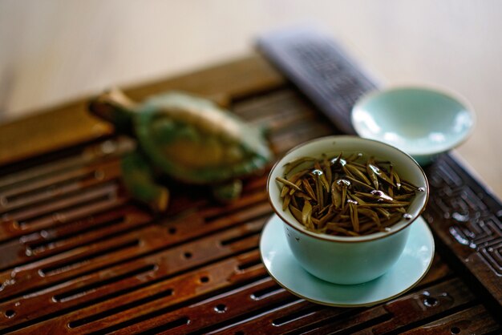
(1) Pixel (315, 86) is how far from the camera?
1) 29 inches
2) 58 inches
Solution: 1
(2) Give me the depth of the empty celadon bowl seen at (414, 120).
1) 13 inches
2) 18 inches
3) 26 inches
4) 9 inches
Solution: 3
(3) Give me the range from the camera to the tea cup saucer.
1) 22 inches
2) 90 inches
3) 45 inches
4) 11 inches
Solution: 1
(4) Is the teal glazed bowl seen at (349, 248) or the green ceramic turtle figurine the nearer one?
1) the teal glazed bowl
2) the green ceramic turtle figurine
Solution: 1
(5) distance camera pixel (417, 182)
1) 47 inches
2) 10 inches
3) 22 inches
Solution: 3
